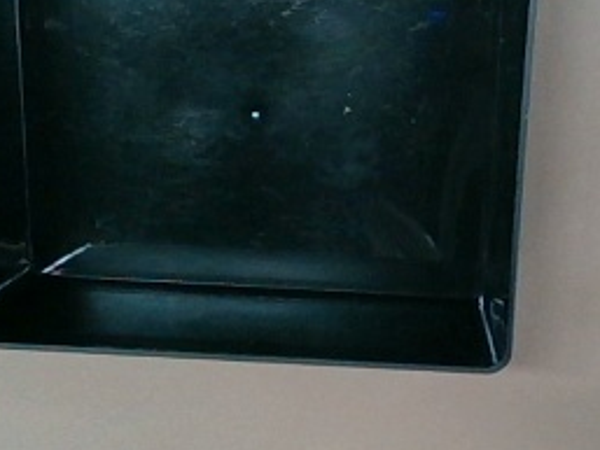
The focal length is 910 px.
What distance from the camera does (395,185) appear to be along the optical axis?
567mm

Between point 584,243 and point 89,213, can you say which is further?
point 89,213

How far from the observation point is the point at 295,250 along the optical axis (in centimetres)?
58.7

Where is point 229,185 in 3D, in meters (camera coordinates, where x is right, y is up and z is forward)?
(-0.043, 0.025, 0.584)

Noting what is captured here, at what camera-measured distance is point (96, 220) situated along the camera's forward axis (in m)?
0.60

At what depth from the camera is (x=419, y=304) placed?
57.4 centimetres

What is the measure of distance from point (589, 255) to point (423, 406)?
5.86 inches

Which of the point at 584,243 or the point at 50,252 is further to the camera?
the point at 50,252

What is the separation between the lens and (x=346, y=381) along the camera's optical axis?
1.978 feet

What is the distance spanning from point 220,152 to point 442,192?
142 mm

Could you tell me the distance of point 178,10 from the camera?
0.56 meters

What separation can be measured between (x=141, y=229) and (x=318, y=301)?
12.4cm

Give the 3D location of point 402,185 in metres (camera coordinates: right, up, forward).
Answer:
(0.065, 0.025, 0.566)

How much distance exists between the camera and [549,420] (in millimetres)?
587

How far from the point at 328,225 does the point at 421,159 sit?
7.3 centimetres

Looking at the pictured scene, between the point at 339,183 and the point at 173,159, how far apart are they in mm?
106

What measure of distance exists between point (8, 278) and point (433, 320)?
0.867 ft

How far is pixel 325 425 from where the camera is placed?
2.008 feet

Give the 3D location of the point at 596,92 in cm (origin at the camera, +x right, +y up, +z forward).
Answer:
(18.2, 8.2, 53.4)

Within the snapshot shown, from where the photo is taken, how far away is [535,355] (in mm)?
578
